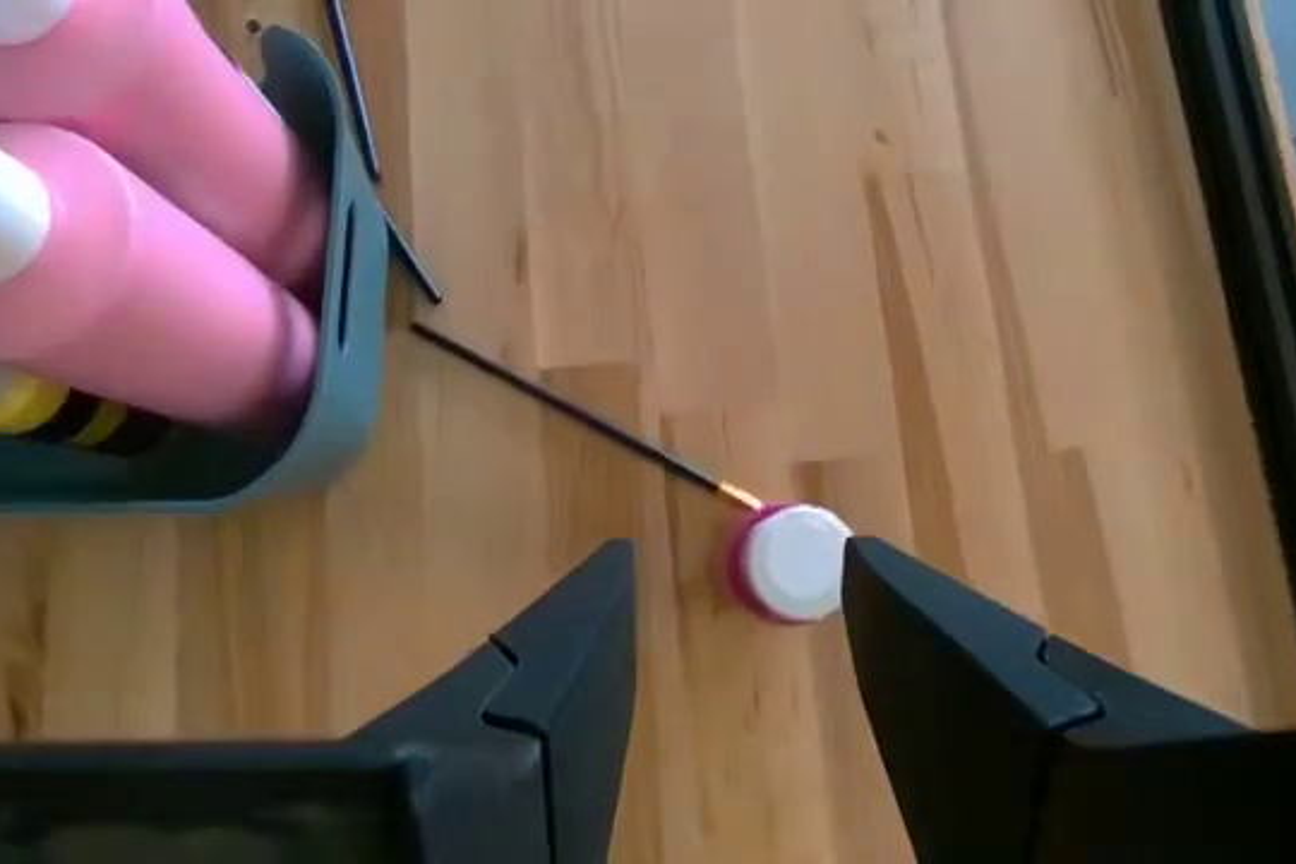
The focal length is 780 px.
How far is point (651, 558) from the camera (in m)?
0.282
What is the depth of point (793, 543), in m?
0.186
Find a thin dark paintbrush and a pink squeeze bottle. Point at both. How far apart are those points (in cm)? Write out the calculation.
Thin dark paintbrush: at (598, 423), depth ≈ 28.7 cm
Pink squeeze bottle: at (70, 284), depth ≈ 14.7 cm
Offset across the image ≈ 9.0 cm
Depth offset = 28.7 − 14.7 = 14.0 cm
Straight-line distance = √(offset across the image² + depth offset²) = √(9.0² + 14.0²) = 16.6 cm
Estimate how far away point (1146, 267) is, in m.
0.309
